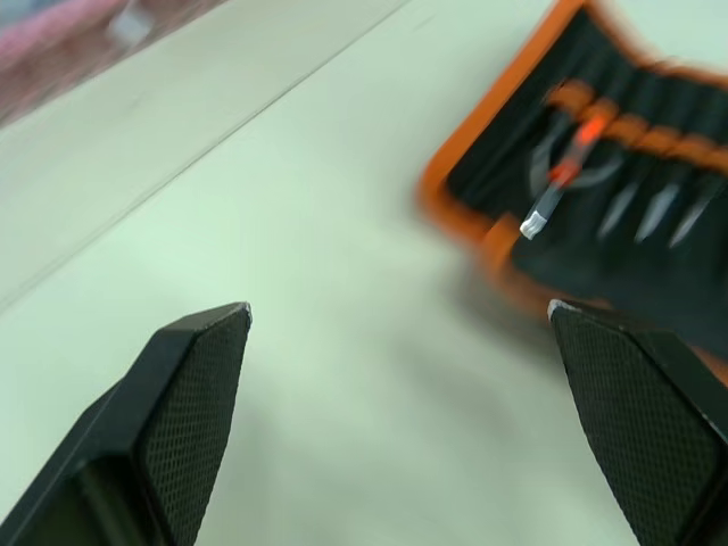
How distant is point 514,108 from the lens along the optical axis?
19.7cm

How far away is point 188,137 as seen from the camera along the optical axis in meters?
0.215

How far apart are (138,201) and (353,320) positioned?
113 millimetres

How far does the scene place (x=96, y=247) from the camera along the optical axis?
18.2 centimetres

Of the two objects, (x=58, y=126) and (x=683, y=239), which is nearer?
(x=683, y=239)

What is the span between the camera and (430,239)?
170 mm

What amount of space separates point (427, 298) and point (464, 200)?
47mm

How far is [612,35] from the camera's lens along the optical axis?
0.222 metres

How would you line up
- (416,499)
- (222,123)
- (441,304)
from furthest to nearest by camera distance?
1. (222,123)
2. (441,304)
3. (416,499)

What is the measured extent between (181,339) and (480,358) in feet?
0.322

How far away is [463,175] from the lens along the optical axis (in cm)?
18.4

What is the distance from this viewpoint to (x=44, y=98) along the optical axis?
22.9 cm

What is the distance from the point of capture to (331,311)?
158mm

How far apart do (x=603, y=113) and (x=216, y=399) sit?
0.195 metres

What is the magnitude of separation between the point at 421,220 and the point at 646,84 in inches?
5.13

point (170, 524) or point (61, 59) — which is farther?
point (61, 59)

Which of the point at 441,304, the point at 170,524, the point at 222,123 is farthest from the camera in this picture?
the point at 222,123

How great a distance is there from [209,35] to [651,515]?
0.956 feet

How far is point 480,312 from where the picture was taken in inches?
5.98

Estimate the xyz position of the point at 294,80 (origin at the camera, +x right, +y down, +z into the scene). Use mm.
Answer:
(-36, -100, 234)

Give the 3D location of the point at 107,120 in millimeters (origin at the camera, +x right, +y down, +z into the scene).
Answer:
(-128, -76, 223)

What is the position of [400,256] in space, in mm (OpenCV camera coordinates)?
(14, -6, 168)
